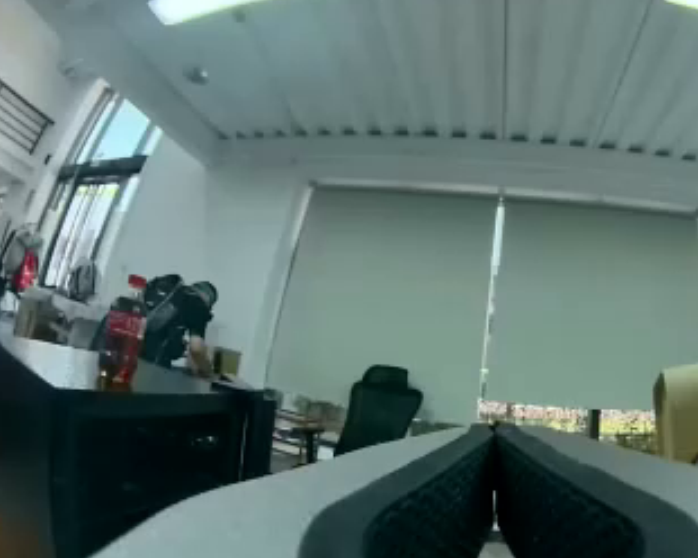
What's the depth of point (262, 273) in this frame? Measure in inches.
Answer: About 121.2 in.
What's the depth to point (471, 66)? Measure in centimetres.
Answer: About 179.2 cm.
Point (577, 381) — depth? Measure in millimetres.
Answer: About 2027 mm.
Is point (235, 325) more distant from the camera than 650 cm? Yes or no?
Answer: No.
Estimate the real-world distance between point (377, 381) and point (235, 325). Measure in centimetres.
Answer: About 136.9 cm.
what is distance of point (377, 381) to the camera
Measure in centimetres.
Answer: About 237.9 cm.
